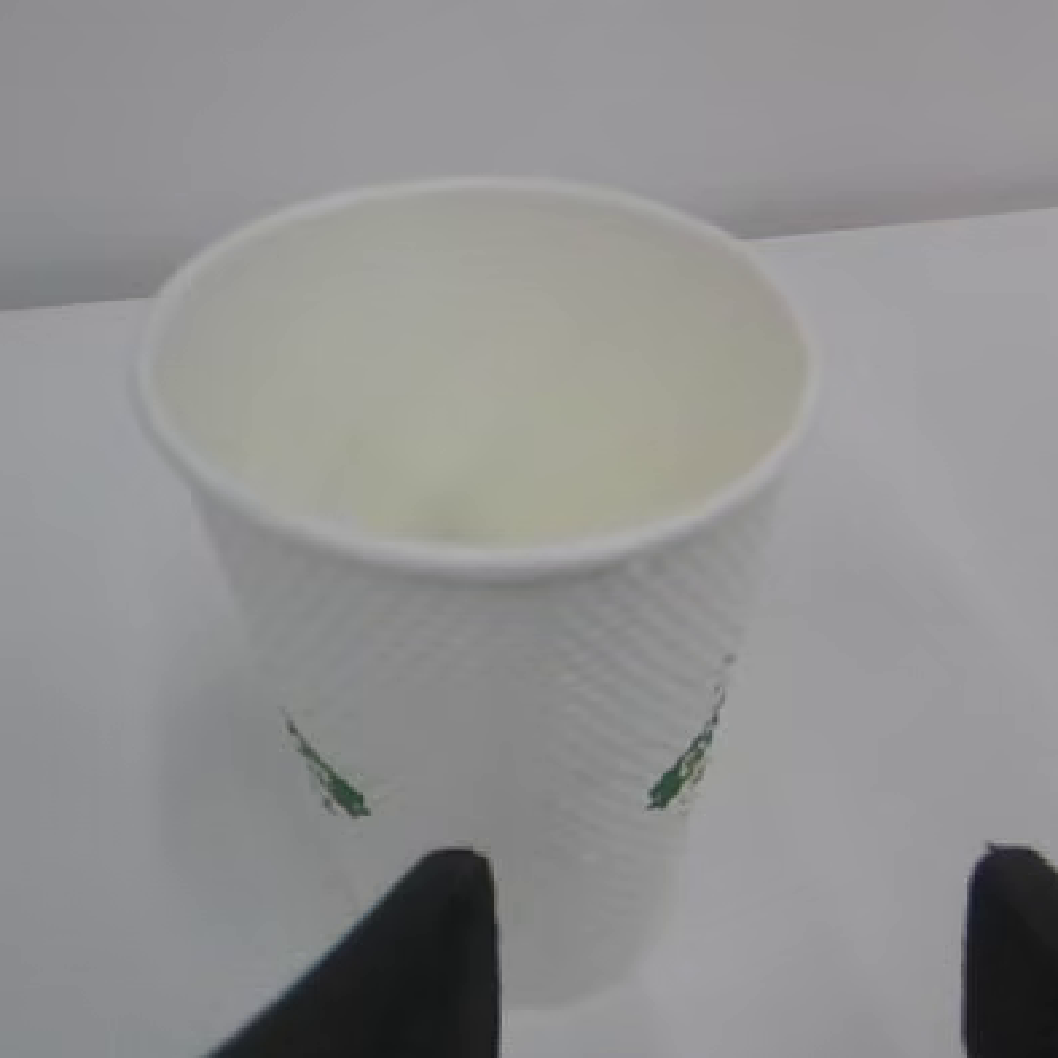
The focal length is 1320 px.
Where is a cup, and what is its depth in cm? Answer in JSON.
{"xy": [479, 565], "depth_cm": 13.5}
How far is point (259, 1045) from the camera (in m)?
0.083
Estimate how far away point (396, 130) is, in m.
0.397
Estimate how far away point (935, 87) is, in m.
0.446
